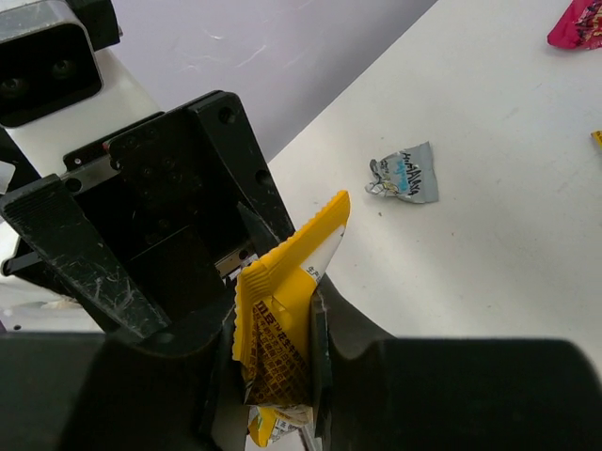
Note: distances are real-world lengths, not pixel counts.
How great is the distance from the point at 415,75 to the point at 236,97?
0.49 meters

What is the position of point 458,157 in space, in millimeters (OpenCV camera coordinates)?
(206, -97, 481)

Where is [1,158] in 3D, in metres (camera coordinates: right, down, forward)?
(-0.155, -0.038, 0.188)

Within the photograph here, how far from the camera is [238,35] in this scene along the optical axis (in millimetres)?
568

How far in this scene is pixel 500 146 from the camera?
1.485 feet

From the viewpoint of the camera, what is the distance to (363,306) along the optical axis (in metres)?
0.49

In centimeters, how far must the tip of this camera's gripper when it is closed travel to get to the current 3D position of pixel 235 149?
6.0

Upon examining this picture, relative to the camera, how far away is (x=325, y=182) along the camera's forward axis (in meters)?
0.60

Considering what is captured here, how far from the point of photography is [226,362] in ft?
0.26

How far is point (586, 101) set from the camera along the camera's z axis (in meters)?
0.41

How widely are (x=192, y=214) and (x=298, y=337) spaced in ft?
0.32

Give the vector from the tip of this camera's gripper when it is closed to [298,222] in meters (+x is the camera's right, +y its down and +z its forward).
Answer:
(0.002, -0.031, 0.460)

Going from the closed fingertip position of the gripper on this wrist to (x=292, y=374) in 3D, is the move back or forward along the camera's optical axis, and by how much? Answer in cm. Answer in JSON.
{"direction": "back", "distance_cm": 4.8}

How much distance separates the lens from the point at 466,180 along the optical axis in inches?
18.25

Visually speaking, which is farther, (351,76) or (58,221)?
(351,76)

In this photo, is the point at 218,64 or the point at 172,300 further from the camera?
the point at 218,64

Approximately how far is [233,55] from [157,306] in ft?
1.77

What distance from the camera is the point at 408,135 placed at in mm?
540

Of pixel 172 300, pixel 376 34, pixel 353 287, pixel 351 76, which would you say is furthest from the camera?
pixel 351 76

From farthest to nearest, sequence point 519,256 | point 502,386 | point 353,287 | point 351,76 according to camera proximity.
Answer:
point 351,76 → point 353,287 → point 519,256 → point 502,386

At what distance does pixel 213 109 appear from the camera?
160mm

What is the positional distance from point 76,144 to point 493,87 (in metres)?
0.50

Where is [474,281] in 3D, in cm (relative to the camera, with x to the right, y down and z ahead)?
(19.7, 5.7, 41.6)

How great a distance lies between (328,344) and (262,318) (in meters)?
0.03

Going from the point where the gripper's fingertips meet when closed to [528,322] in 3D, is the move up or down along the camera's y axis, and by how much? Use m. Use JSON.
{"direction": "down", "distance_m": 0.077}

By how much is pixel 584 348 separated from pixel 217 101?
387mm

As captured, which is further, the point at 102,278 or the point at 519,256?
the point at 519,256
